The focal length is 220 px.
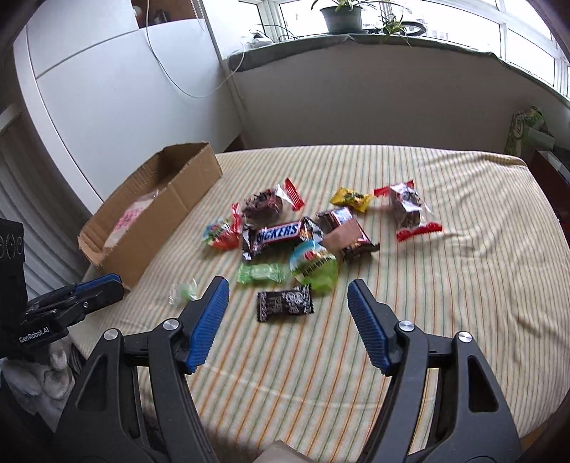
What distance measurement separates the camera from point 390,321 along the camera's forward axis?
0.247 ft

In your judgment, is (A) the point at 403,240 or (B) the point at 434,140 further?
(B) the point at 434,140

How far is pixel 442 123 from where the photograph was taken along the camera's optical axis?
1.830ft

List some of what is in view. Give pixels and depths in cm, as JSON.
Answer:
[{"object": "pale green candy", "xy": [184, 290], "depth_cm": 21.6}, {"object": "small black packet", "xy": [285, 303], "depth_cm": 17.9}, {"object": "cardboard box", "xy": [171, 203], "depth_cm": 27.6}]

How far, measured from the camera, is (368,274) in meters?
0.190

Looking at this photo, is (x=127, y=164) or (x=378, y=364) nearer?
(x=378, y=364)

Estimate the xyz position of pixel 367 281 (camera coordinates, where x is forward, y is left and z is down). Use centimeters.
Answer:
(18.6, -7.4, 5.1)

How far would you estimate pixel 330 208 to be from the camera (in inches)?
10.12

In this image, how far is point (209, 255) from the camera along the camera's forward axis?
24.8 cm

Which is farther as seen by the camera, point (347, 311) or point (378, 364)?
point (347, 311)

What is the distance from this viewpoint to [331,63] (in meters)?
0.546

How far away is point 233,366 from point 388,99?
775 millimetres

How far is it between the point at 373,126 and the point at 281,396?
0.780 m

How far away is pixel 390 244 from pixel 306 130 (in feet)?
2.204

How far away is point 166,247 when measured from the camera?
0.273 metres

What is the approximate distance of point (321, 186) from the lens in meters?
0.287

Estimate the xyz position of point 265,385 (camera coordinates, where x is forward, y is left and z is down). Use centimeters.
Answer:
(14.1, 1.7, 12.8)

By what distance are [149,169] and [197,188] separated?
0.168 meters
